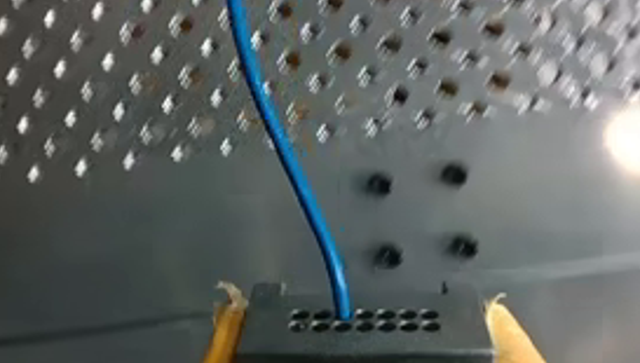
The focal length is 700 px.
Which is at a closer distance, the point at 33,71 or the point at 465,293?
the point at 465,293

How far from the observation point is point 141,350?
0.30 m

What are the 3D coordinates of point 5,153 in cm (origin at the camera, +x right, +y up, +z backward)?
(-12.7, 1.1, -29.6)

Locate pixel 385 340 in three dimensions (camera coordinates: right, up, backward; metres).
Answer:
(0.011, -0.027, -0.117)

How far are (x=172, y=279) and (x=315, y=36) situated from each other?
11.5cm

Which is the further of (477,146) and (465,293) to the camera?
(477,146)

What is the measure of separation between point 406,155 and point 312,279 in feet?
0.21

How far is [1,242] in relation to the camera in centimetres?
29.9

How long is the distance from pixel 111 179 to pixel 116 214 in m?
0.01

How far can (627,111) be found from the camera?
0.27 metres

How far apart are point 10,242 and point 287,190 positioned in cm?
11.7

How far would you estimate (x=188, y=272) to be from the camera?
293mm

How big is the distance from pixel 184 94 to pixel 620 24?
6.76 inches

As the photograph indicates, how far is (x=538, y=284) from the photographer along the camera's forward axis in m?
0.28

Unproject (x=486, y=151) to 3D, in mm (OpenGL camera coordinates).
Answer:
(66, 12, -279)

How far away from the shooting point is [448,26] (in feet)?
0.91

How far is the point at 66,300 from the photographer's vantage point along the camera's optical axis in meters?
0.30

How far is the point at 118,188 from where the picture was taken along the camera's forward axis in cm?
29.3

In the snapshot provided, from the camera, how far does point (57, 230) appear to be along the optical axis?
297 mm

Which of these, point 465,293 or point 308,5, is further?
point 308,5

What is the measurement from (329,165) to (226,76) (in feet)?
0.18
